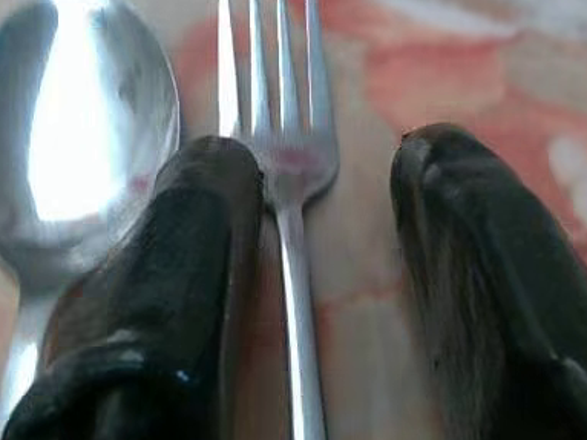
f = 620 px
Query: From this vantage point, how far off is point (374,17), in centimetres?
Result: about 15.9 cm
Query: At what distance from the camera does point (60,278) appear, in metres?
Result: about 0.098 m
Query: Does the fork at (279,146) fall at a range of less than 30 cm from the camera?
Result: yes
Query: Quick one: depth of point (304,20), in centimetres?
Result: about 15.6 cm
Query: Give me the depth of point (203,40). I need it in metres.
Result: about 0.148 m
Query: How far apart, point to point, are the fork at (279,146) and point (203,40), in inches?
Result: about 1.7 in
